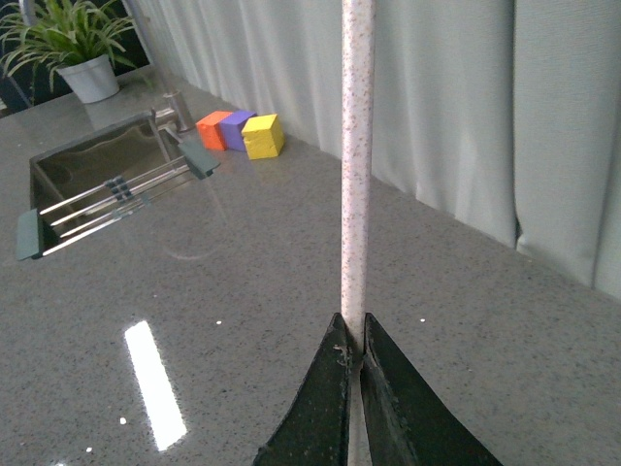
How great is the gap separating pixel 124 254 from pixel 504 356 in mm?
535

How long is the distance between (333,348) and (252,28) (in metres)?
0.791

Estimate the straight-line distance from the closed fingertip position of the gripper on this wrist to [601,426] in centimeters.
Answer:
29.6

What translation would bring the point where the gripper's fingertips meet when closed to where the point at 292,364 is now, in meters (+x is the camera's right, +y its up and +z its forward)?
(-0.026, -0.101, 0.276)

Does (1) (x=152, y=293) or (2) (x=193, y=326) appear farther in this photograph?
(1) (x=152, y=293)

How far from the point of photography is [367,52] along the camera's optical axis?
0.072 m

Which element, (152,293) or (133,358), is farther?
(152,293)

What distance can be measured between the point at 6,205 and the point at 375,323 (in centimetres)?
104.8

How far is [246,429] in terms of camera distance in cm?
33.6

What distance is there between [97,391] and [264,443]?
203 millimetres

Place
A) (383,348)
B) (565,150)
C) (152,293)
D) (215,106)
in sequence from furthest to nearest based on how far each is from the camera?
1. (215,106)
2. (152,293)
3. (565,150)
4. (383,348)

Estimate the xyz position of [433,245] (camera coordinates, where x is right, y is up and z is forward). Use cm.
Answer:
(14.7, -0.9, 46.4)

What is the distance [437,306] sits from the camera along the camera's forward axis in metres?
0.394

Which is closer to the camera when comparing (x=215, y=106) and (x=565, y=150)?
(x=565, y=150)

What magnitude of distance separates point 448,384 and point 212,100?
102.1 centimetres

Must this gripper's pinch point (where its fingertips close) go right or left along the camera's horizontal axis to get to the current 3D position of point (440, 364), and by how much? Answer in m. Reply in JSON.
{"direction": "right", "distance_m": 0.108}

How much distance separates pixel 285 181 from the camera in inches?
25.98

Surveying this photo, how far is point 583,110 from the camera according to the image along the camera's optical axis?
29.6 centimetres

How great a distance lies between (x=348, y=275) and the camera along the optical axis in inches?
3.52

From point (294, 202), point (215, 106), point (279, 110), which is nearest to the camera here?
point (294, 202)

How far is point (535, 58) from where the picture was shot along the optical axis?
0.991 feet

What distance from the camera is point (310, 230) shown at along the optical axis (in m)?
0.538

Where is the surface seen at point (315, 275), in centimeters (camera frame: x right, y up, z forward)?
(0.6, -4.5, 46.7)

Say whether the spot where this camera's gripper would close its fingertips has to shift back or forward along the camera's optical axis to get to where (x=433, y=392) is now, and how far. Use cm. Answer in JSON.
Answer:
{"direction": "back", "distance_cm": 2.9}

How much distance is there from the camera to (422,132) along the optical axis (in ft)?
1.545

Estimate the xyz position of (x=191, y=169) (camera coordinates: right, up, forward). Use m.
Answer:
(-0.249, 0.143, 0.808)

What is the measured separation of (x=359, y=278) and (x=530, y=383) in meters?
0.303
